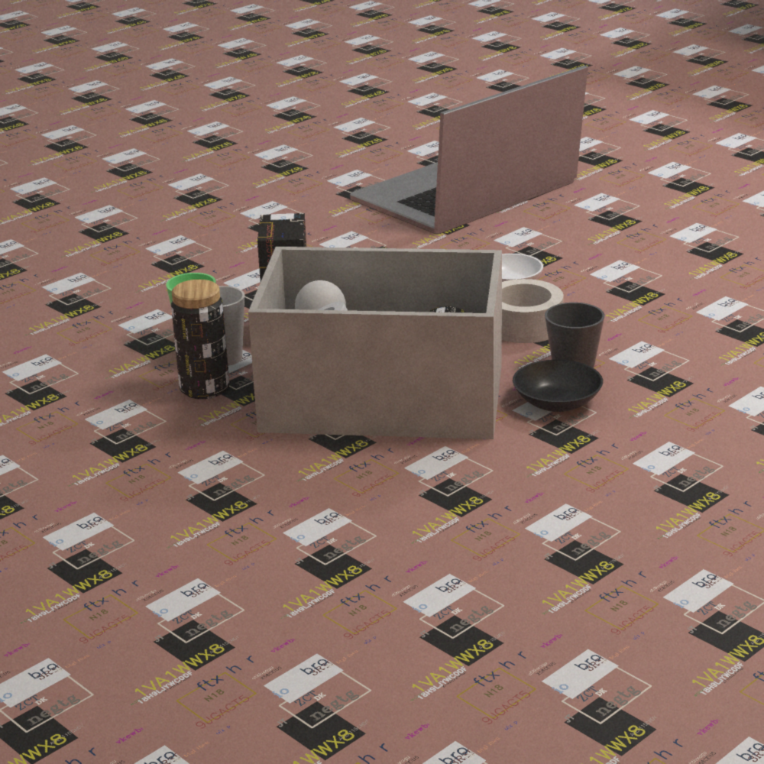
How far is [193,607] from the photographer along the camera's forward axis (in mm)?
1781

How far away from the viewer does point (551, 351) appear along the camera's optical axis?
7.292ft

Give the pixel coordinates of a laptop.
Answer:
[491,156]

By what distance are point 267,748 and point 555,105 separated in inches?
56.90

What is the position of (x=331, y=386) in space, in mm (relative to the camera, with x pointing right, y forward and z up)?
(-63, 2068, -5)

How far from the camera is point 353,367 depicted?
6.730ft

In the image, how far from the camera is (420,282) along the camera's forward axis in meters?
2.197

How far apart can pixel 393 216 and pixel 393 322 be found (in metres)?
0.736

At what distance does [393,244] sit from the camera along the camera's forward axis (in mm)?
2629

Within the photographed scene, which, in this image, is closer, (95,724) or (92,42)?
(95,724)

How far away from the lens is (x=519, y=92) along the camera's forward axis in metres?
2.640

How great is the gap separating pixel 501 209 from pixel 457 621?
1.133m

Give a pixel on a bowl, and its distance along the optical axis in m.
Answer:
[558,384], 2.185 m

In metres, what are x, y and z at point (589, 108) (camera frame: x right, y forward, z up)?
(0.397, 3.176, 0.524)

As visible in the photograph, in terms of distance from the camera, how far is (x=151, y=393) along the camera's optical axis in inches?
87.19

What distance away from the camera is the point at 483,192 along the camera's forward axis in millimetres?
2684

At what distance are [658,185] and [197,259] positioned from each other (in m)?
0.799

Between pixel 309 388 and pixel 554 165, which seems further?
pixel 554 165

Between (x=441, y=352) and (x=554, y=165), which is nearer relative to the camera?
(x=441, y=352)
